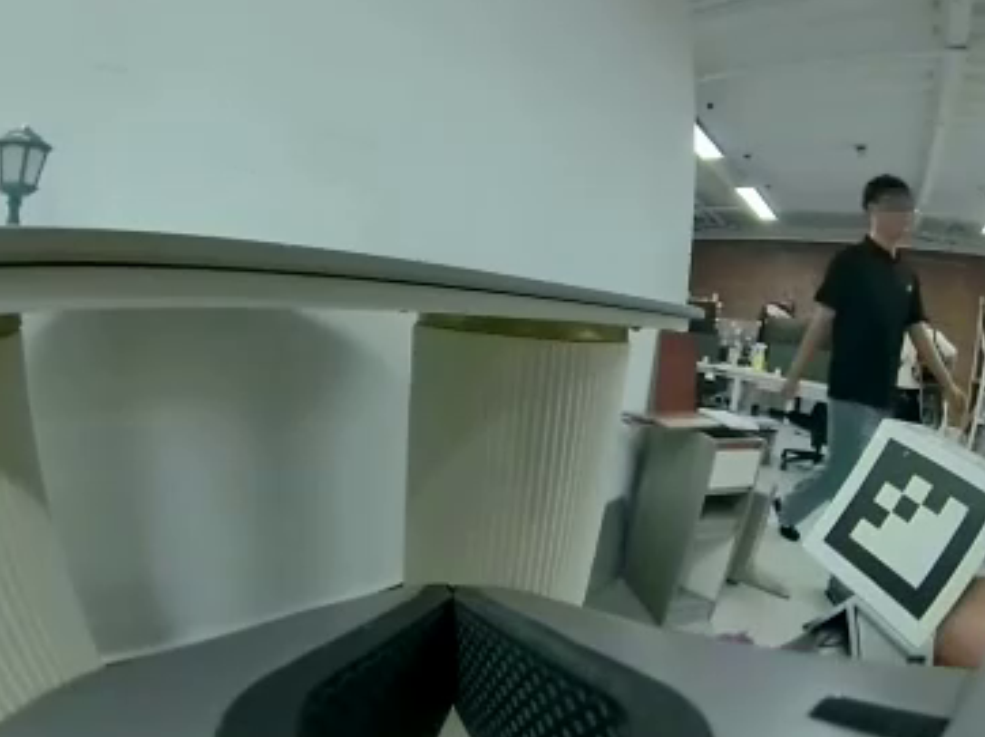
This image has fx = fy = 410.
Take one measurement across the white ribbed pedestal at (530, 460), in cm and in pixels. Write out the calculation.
True size ≈ 22.8 cm
Opposite edges: (410, 450), (602, 467)
Size in the image = √((602 - 410)² + (467 - 450)²) = 193 px
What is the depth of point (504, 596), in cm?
9.9
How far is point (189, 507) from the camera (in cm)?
59.1
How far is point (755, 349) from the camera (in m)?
2.900
